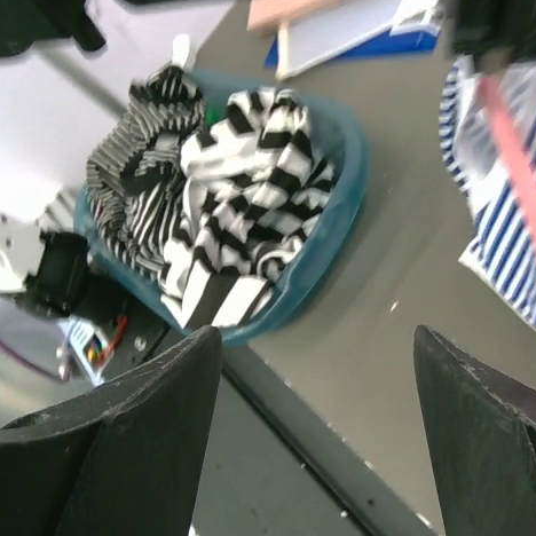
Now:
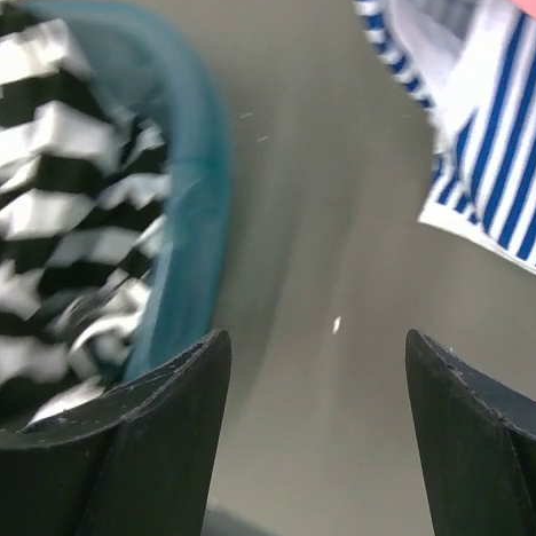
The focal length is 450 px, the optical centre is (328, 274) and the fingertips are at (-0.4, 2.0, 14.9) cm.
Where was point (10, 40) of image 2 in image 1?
[280, 109]
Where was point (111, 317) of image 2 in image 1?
[281, 251]
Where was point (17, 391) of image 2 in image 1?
[230, 270]
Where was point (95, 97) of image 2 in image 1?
[311, 147]
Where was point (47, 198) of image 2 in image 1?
[271, 188]
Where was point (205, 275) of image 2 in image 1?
[328, 255]
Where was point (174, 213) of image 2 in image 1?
[327, 212]
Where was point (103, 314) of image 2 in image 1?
[277, 249]
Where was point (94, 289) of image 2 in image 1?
[273, 241]
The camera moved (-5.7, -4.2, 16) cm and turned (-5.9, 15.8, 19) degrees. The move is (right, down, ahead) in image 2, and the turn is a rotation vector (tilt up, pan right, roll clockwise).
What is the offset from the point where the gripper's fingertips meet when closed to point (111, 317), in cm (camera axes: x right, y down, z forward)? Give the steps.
In image 1: (281, 251)
Lens distortion: small
Without the rotation = (281, 251) rotated by (5.9, -15.8, -19) degrees = (136, 241)
Shift in y = 241 - 317 = -76 px
Pixels from centre = 241 - 274 = -33 px
Depth = (focal length · move down - pixels from centre · move ahead) / shift = (450 · (-4.2) - (-33) · 16) / (-76) = (-1890 - (-528)) / (-76) = -1362 / (-76) = 17.9 cm
Right of the camera = (x - centre x) · depth / focal length = (111 - 328) · 17.9 / 450 = -8.6 cm
Down from the camera = (y - centre y) · depth / focal length = (317 - 274) · 17.9 / 450 = 1.7 cm
Offset = (right, down, depth) - fingertips = (-8.6, 1.7, 17.9) - (-0.4, 2.0, 14.9) = (-8.2, -0.3, 3.0) cm
Between the fingers? no
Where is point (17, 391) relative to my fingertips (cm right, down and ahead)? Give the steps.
In image 1: (230, 270)
Lens distortion: small
Without the rotation = (230, 270) rotated by (5.9, -15.8, -19) degrees = (86, 279)
Shift in y = 279 - 391 = -112 px
Pixels from centre = 279 - 274 = 5 px
Depth = (focal length · move down - pixels from centre · move ahead) / shift = (450 · (-4.2) - 5 · 16) / (-112) = (-1890 - 80) / (-112) = -1970 / (-112) = 17.6 cm
Right of the camera = (x - centre x) · depth / focal length = (17 - 328) · 17.6 / 450 = -12.2 cm
Down from the camera = (y - centre y) · depth / focal length = (391 - 274) · 17.6 / 450 = 4.6 cm
Offset = (right, down, depth) - fingertips = (-12.2, 4.6, 17.6) - (-0.4, 2.0, 14.9) = (-11.8, 2.6, 2.7) cm
Between the fingers? no
